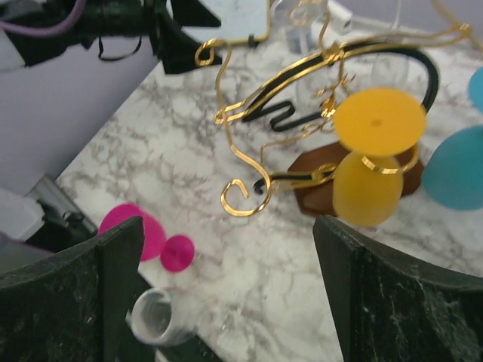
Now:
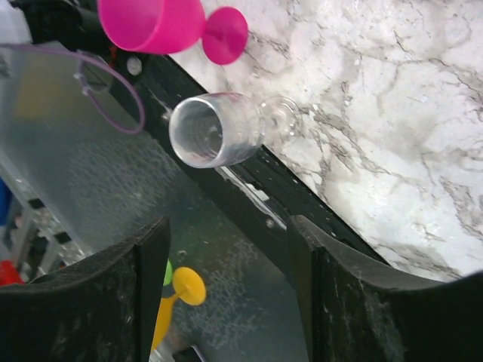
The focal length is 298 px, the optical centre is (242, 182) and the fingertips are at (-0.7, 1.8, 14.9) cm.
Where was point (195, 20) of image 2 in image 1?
[160, 242]
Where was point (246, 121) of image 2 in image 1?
[189, 310]
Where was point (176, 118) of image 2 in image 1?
[139, 303]
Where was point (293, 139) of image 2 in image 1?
[226, 332]
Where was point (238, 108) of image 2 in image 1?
[184, 299]
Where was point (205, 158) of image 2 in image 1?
[154, 335]
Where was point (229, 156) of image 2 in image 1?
[171, 335]
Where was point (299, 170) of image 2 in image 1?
[231, 360]
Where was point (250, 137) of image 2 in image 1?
[189, 323]
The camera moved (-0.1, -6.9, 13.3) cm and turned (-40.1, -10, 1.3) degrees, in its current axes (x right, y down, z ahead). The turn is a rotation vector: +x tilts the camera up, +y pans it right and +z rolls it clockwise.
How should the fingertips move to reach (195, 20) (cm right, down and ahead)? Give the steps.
Match in image 1: (160, 242)
Lens distortion: small
Without the rotation = (160, 242) rotated by (40.1, 10, -1.3) degrees = (209, 21)
Disparity in x = 209 - 195 = 14 px
Pixels from centre = 209 - 242 = -33 px
Depth = (focal length × move right - pixels from centre × move ahead) / disparity = (298 × (-0.1) - (-33) × 13.3) / 14 = (-29.8 - (-438.9)) / 14 = 409.1 / 14 = 29.2 cm
Right of the camera ≈ -4.7 cm
Down from the camera ≈ -16.0 cm
Offset = (right, down, depth) - fingertips = (-4.7, -16.0, 29.2) - (-0.7, 1.8, 14.9) = (-4.0, -17.8, 14.3) cm
Between the fingers? no
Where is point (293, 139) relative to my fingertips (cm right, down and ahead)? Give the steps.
Match in image 1: (226, 332)
Lens distortion: small
Without the rotation = (226, 332) rotated by (40.1, 10, -1.3) degrees = (280, 111)
Disparity in y = 111 - 139 = -28 px
Pixels from centre = 111 - 182 = -71 px
Depth = (focal length × move down - pixels from centre × move ahead) / disparity = (298 × (-6.9) - (-71) × 13.3) / (-28) = (-2056.2 - (-944.3)) / (-28) = -1111.9 / (-28) = 39.7 cm
Right of the camera = (x - centre x) × depth / focal length = (293 - 242) × 39.7 / 298 = 6.8 cm
Down from the camera = (y - centre y) × depth / focal length = (139 - 182) × 39.7 / 298 = -5.7 cm
Offset = (right, down, depth) - fingertips = (6.8, -5.7, 39.7) - (-0.7, 1.8, 14.9) = (7.5, -7.5, 24.8) cm
Between the fingers? no
